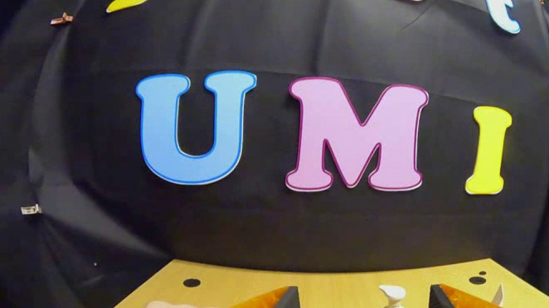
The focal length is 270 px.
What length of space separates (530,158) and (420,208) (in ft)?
1.539

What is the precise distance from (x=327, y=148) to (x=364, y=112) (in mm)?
142

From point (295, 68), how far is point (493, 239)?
0.882 m

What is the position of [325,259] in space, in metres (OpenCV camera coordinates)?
(0.132, 0.351, 0.726)

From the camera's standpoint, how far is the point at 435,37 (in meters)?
0.623

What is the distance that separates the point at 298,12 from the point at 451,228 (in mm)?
861

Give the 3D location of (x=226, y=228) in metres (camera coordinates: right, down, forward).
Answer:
(-0.151, 0.238, 0.753)

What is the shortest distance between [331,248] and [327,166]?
275 millimetres

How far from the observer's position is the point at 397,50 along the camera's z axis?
635mm

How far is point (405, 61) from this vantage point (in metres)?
0.635

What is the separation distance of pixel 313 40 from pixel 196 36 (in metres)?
0.340

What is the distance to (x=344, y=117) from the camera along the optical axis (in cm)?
65.1

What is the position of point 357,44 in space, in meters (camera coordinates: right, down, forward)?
(0.199, -0.338, 0.644)

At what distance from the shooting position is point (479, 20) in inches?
23.79

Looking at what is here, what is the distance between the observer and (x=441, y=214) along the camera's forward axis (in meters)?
0.653

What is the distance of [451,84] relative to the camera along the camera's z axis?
24.57 inches

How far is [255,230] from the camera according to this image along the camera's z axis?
73.7 cm

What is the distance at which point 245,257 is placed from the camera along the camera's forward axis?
2.528 ft
